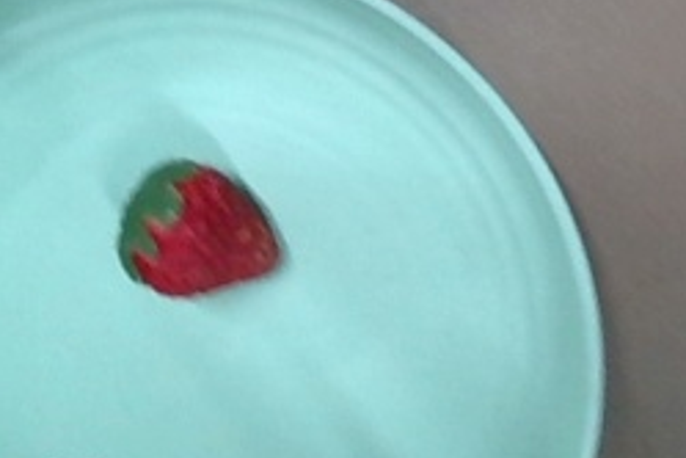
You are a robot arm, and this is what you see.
Ignore everything else; how wide is the strawberry? Answer in inches. Just the number.
Answer: 1.3
